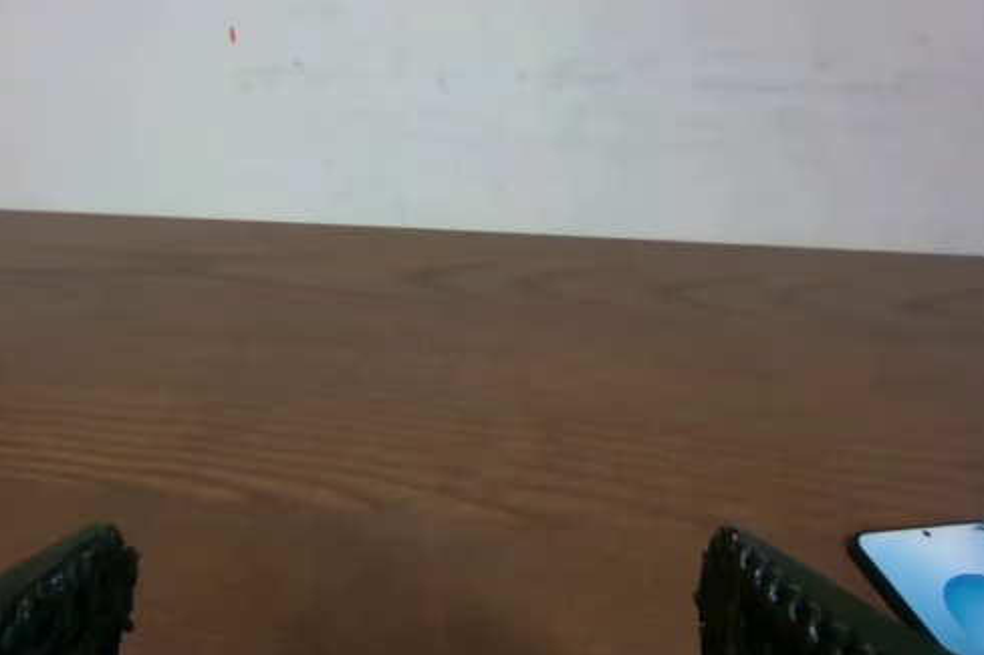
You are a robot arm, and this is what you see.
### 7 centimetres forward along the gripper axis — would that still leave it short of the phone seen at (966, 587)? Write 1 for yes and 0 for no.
1

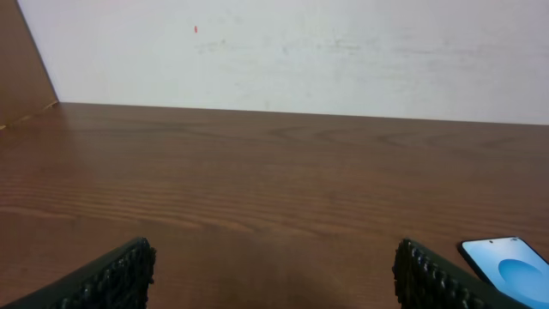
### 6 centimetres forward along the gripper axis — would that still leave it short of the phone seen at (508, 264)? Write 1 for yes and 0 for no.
1

